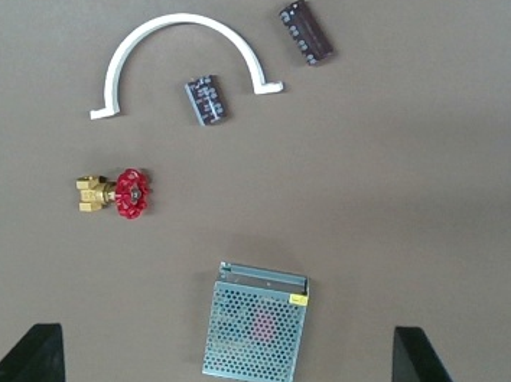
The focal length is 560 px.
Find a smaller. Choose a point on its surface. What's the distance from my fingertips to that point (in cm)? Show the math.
Where the fingertips would meet: pixel (227, 357), depth ~ 16.4 cm
Smaller: pixel (298, 18), depth ~ 54.9 cm
Ahead = object depth - fingertip depth = 54.9 - 16.4 = 38.5 cm
Right of the fingertips ~ 4.5 cm
Down from the fingertips ~ -18.8 cm
Distance = sqrt(ahead**2 + right**2 + down**2) = sqrt(38.5**2 + 4.5**2 + (-18.8)**2) = 43.1 cm
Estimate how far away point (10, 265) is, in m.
0.633
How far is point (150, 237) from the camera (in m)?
0.619
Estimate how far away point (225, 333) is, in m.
0.597
